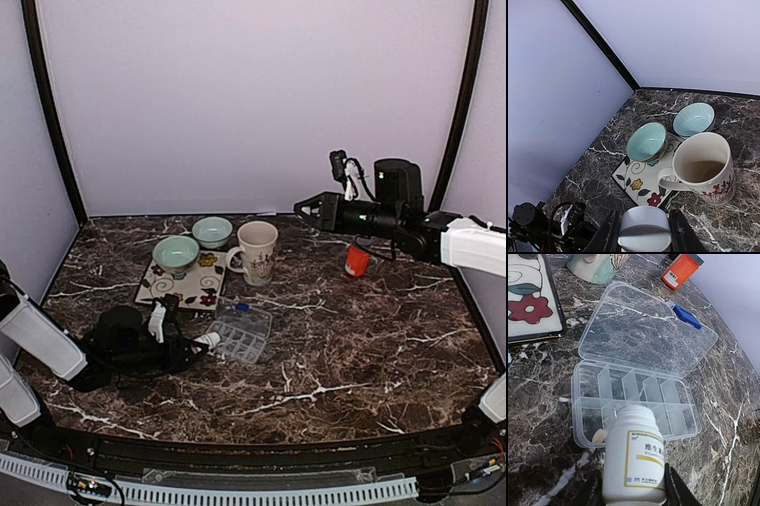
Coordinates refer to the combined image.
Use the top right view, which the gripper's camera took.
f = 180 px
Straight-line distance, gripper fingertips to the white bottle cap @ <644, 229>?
1.1 cm

